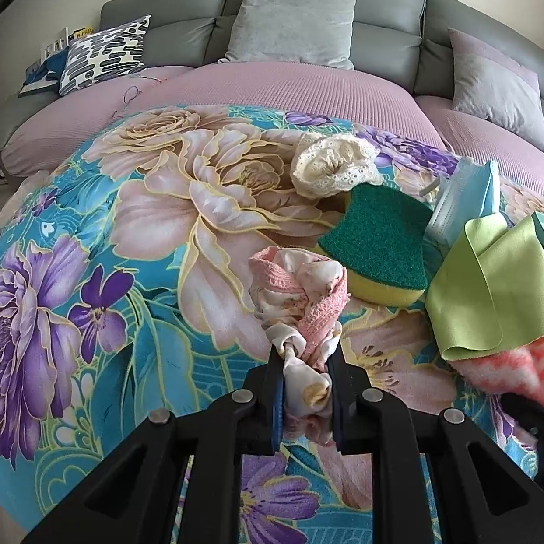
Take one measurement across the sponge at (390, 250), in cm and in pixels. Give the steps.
Real span ≈ 6.8 cm
Edges: (342, 218), (425, 274)
Apparent span = √((425 − 342)² + (274 − 218)²) = 100 px
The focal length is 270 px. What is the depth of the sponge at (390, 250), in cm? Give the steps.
Distance = focal length × real span / apparent span = 270 × 6.8 / 100 = 18.4 cm
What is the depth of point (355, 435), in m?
0.064
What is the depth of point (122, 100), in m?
0.464
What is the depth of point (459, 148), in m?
0.447
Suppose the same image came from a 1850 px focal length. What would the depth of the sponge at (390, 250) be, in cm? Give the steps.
Distance = focal length × real span / apparent span = 1850 × 6.8 / 100 = 125.8 cm
